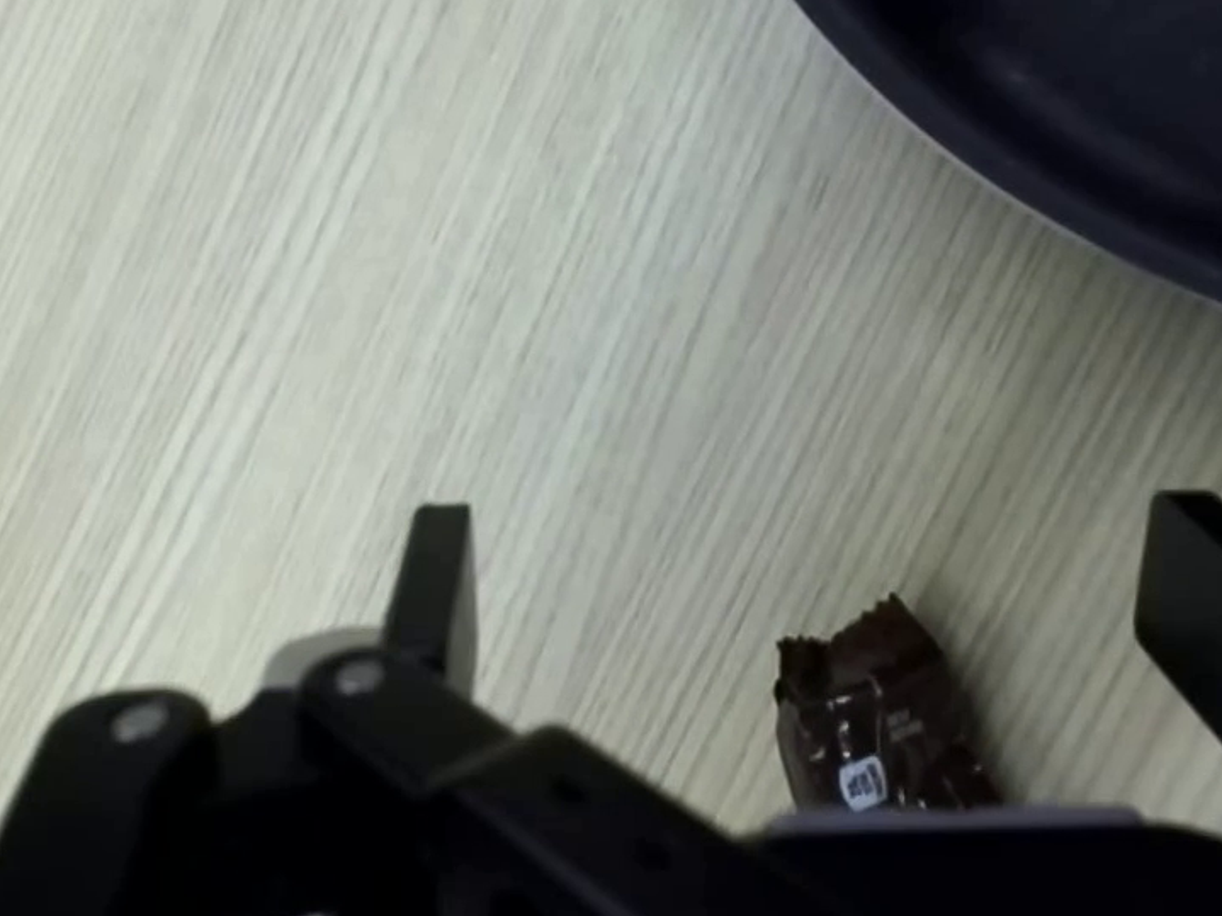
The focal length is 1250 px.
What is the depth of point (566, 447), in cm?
25.1
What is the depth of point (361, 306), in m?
0.270
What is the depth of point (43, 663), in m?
0.290
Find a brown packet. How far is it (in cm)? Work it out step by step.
Location: (884, 711)
Endpoints: (781, 758), (966, 692)
Span in pixels = √((966 − 781)² + (758 − 692)²) = 196 px
Real span ≈ 3.4 cm
Depth = focal length × real span / span in pixels = 1250 × 3.4 / 196 = 21.7 cm
